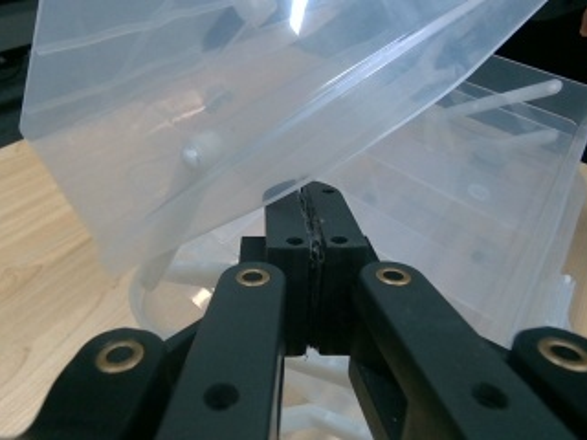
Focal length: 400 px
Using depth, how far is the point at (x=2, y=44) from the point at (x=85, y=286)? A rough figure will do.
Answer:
1.61 m.
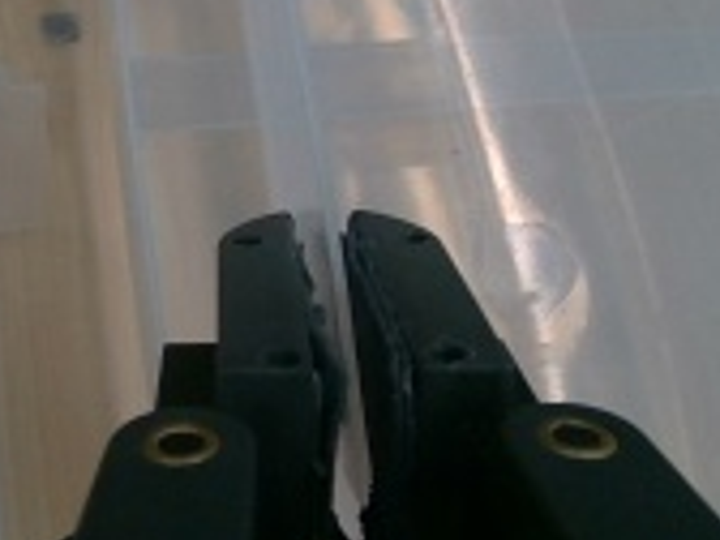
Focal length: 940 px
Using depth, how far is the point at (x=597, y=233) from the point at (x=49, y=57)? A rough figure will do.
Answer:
0.17 m.
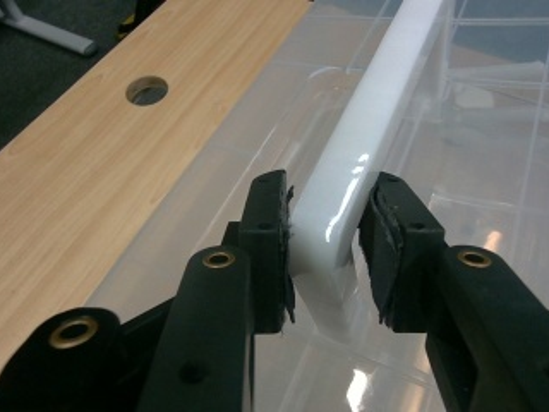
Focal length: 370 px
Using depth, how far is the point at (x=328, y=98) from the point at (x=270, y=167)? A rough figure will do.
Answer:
0.12 m.
